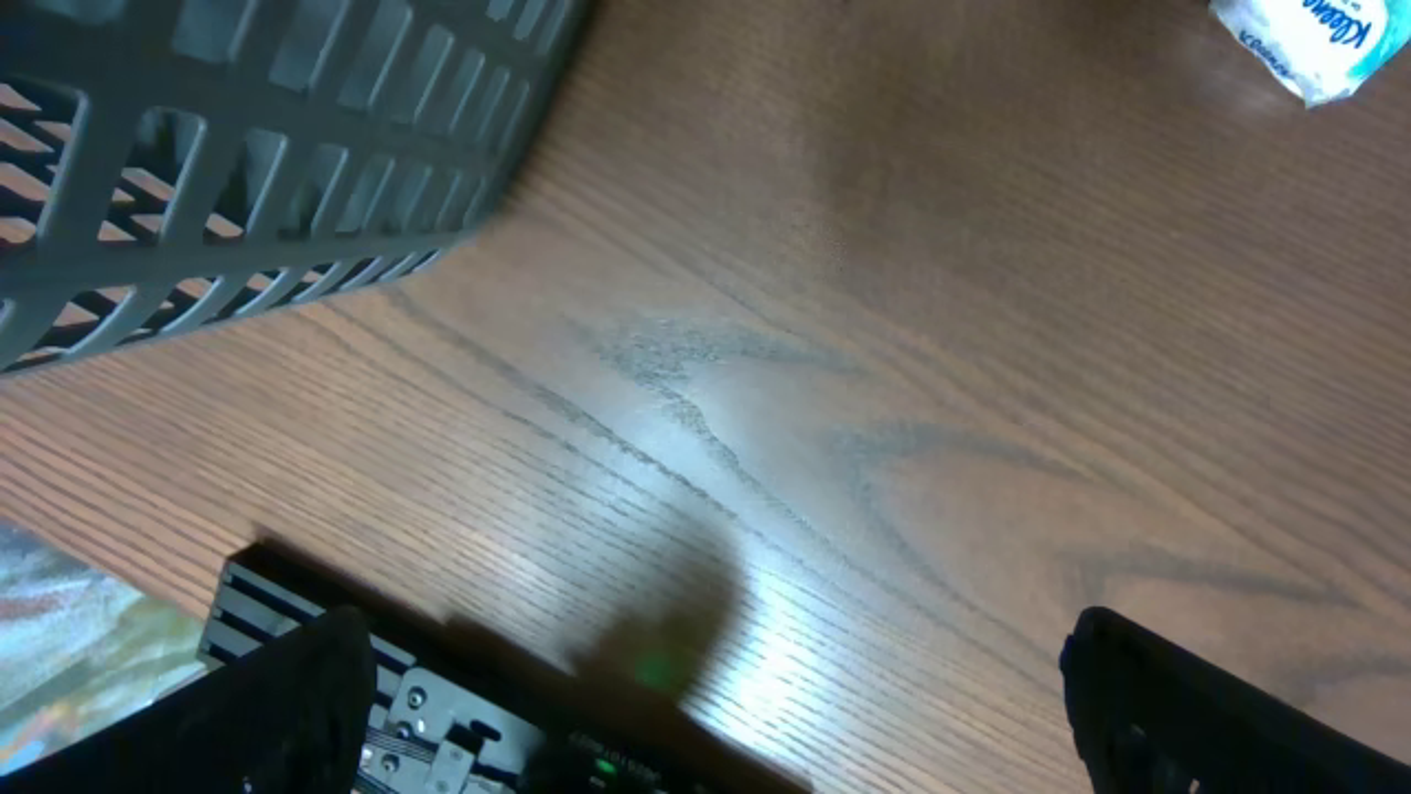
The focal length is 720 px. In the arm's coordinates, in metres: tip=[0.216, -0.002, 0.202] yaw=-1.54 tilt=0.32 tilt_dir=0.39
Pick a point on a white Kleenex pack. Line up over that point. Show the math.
White Kleenex pack: pixel (1326, 43)
Spot straight below the gripper: (767, 401)
Error right in the picture ≈ 0.181 m
Error up in the picture ≈ 0.129 m
Picture right, in the arm's axes = (cos(yaw), sin(yaw)) = (cos(-1.54), sin(-1.54)) = (0.031, -1.000)
Picture up, in the arm's axes = (-sin(yaw), cos(yaw)) = (1.000, 0.031)
Move = error right * picture right + error up * picture up = 0.181 * (0.031, -1.000) + 0.129 * (1.000, 0.031) = (0.135, -0.177) m
Target = tip + move = (0.216, -0.002) + (0.135, -0.177) = (0.351, -0.179) m
Length of the move = sqrt(0.135^2 + (-0.177)^2) = 0.223 m
Lined up already (within 0.02 m)? 0.223 >= 0.02, so no
